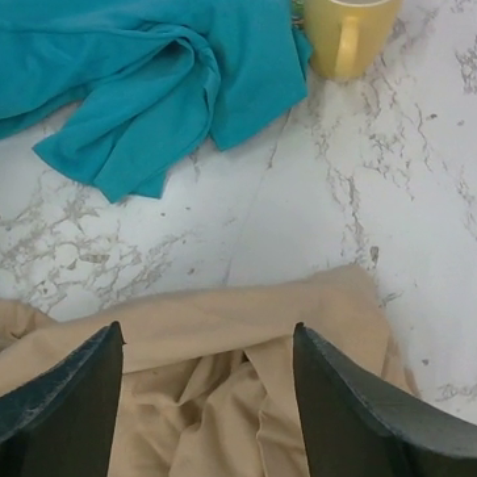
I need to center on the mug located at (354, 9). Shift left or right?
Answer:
Right!
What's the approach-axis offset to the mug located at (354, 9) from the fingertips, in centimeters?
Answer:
That'd be 32 cm.
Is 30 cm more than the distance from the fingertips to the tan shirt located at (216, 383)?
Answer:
yes
